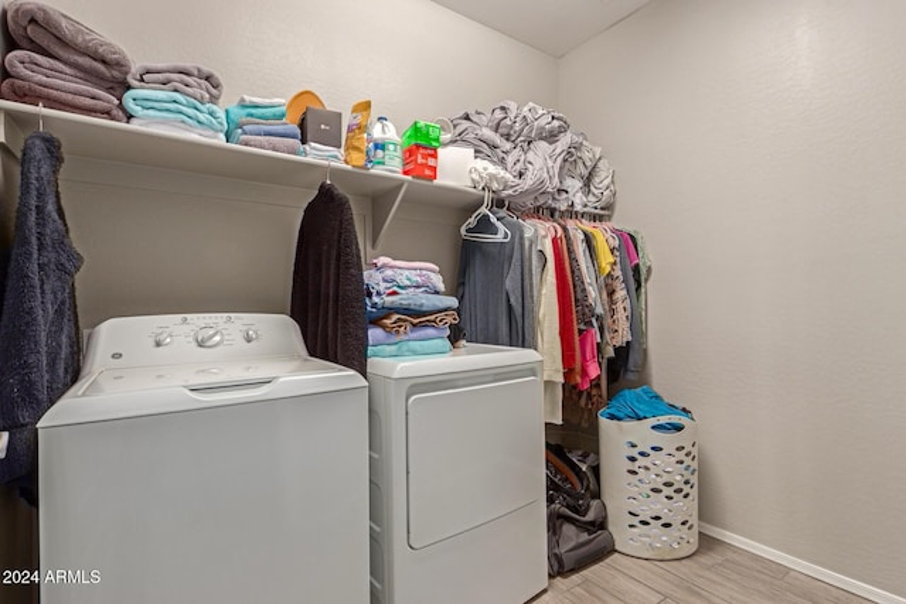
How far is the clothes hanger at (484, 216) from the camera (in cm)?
200.7
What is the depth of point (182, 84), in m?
1.298
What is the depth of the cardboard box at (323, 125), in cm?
156.4
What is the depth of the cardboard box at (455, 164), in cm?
191.8
